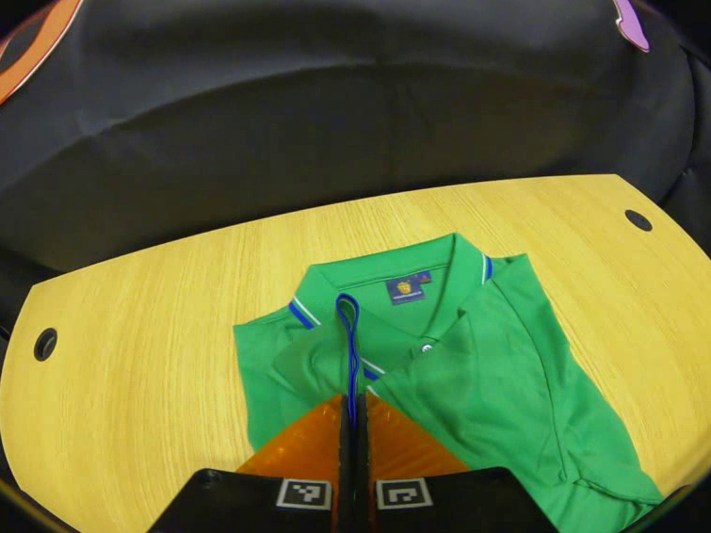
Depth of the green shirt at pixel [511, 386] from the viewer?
16.9 centimetres.

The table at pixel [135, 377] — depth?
19.7 centimetres.

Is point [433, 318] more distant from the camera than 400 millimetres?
No.

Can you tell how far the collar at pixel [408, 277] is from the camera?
25.1 centimetres.

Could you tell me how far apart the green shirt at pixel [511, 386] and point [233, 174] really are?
33.8 centimetres.

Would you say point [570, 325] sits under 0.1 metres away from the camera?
No.

